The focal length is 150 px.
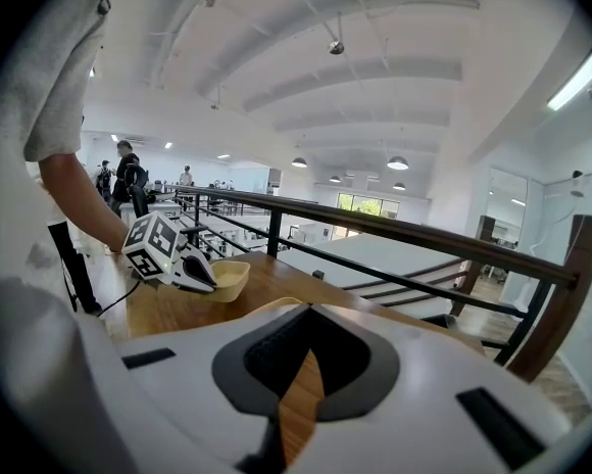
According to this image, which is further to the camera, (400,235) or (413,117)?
(413,117)

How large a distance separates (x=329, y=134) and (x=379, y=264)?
4.748 meters

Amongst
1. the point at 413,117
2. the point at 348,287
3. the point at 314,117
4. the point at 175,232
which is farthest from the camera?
the point at 314,117

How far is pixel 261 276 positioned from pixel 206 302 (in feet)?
0.745

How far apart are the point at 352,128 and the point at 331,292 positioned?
5155 mm

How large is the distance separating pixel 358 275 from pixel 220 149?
5.625 metres

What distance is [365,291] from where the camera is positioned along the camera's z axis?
6.913ft

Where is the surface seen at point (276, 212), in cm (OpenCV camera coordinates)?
(-11.9, -14.2, 90.8)

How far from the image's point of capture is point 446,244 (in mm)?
398

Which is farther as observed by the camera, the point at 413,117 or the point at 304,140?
the point at 304,140

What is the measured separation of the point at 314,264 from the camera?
271.0 centimetres

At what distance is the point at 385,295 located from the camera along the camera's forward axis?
6.330ft

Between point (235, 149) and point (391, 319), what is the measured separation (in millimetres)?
6033

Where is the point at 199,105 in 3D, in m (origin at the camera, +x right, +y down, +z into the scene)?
(-3.061, -3.931, 3.436)

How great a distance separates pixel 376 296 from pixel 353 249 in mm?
785

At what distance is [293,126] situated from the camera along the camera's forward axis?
455.2cm

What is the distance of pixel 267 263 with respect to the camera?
2.267 feet

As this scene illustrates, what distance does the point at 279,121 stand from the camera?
14.816 feet

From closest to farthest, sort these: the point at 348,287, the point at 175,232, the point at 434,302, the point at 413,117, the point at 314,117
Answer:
the point at 175,232 < the point at 434,302 < the point at 348,287 < the point at 413,117 < the point at 314,117

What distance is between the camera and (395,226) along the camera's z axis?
509 mm

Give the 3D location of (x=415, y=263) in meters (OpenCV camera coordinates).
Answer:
(1.598, 0.367, 1.700)

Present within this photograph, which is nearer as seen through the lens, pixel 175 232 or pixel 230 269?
pixel 175 232

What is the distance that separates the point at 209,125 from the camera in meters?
4.068
